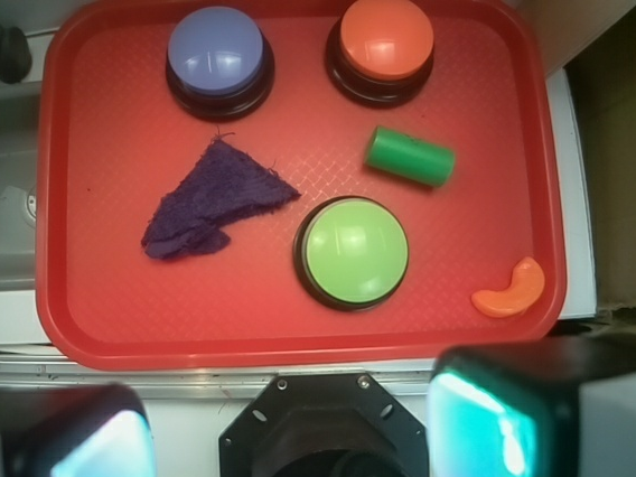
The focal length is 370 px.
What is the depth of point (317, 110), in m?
0.293
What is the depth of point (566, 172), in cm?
30.7
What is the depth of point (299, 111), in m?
0.292
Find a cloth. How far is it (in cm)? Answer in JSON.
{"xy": [214, 202], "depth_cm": 27.6}
